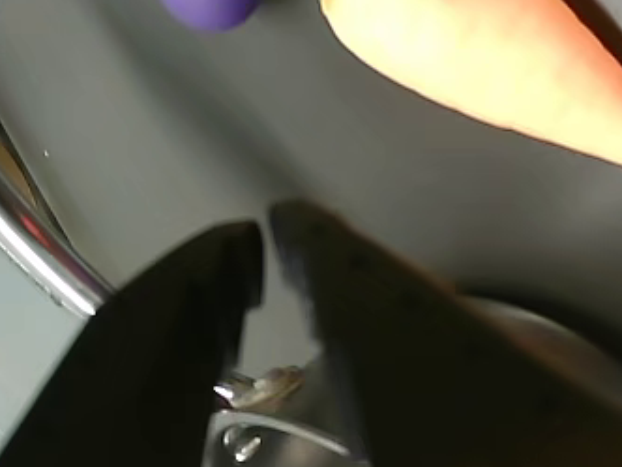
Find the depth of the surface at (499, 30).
approximately 0.203 m
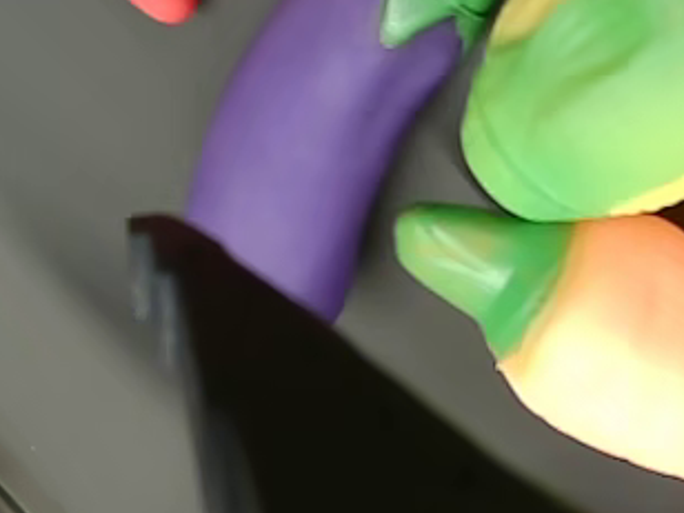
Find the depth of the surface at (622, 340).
approximately 0.186 m
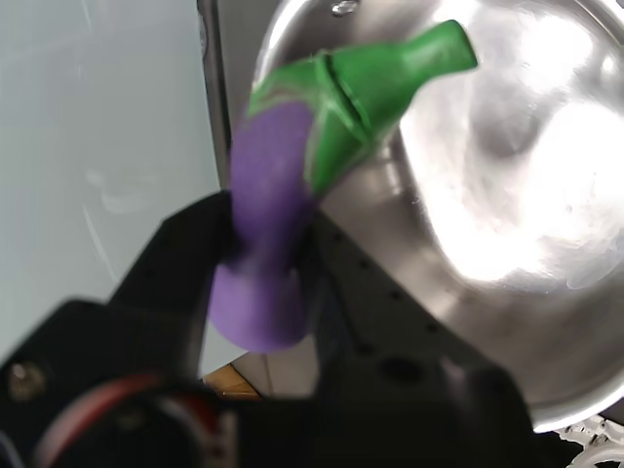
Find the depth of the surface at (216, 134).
approximately 0.429 m
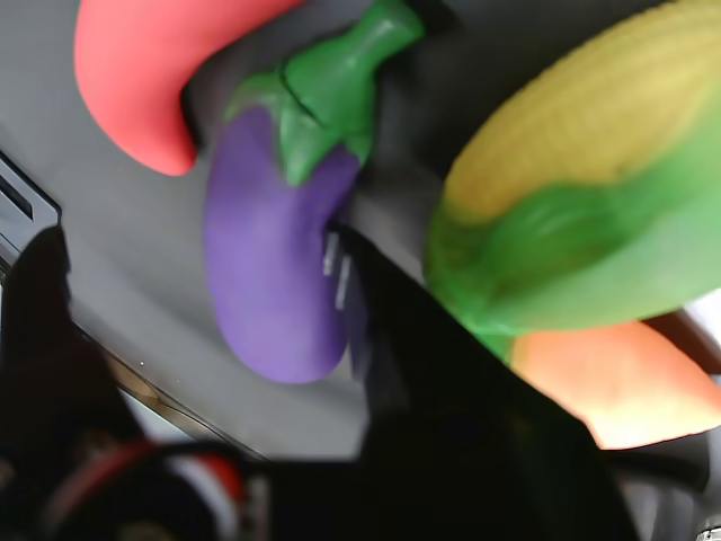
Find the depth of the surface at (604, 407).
approximately 0.118 m
